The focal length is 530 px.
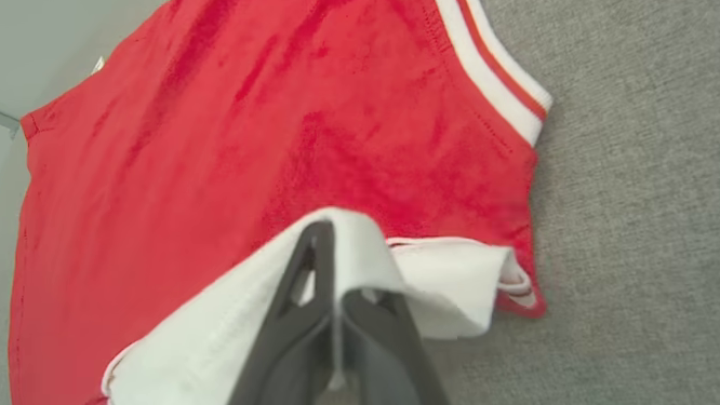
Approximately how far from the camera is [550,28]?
0.158 meters

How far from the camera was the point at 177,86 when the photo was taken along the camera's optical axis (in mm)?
309

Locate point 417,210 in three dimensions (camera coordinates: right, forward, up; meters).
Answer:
(0.018, 0.172, -0.003)

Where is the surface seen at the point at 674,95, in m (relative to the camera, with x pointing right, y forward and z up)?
(0.077, 0.136, 0.026)

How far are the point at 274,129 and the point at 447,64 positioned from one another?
0.083 m

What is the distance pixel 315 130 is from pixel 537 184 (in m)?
0.088

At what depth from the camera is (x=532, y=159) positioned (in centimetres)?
15.4

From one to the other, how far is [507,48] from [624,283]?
76 mm

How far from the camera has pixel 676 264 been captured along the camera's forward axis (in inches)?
5.24

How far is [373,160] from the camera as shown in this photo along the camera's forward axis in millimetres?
188

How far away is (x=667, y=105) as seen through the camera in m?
0.137

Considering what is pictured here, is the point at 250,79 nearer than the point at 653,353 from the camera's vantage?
No

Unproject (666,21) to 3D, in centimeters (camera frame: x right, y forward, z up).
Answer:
(7.8, 14.0, 4.6)

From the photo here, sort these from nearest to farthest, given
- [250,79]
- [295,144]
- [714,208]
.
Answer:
[714,208] → [295,144] → [250,79]

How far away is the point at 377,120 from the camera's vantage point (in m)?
0.190

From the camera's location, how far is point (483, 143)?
0.163 m

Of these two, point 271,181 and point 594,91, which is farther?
point 271,181

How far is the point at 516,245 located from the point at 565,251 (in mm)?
13

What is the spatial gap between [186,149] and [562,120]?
0.656 ft

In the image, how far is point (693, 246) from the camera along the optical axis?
0.131 m

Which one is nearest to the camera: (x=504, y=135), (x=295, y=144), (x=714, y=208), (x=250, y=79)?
(x=714, y=208)

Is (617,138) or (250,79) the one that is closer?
(617,138)

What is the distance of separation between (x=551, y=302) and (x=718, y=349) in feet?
0.125
